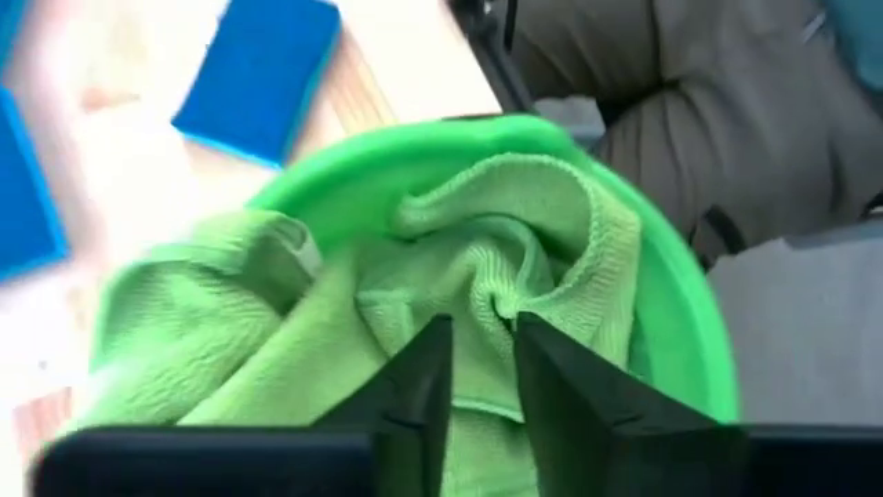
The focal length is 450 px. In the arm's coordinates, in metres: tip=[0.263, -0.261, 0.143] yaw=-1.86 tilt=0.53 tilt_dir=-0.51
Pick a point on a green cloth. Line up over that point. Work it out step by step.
Green cloth: at (455, 298)
Where the gripper would land: (431, 330)
Error right in the picture ~ -0.001 m
Error up in the picture ~ 0.011 m
Picture right, in the arm's axes = (cos(yaw), sin(yaw)) = (cos(-1.86), sin(-1.86)) = (-0.285, -0.958)
Picture up, in the arm's axes = (-sin(yaw), cos(yaw)) = (0.958, -0.285)
Move = error right * picture right + error up * picture up = -0.001 * (-0.285, -0.958) + 0.011 * (0.958, -0.285) = (0.011, -0.002) m
Target = tip + move = (0.263, -0.261) + (0.011, -0.002) = (0.274, -0.263) m
Distance to move = sqrt(0.011**2 + (-0.002)**2) = 0.011 m
Lined up before moving (within 0.02 m)? 0.011 < 0.02, so yes
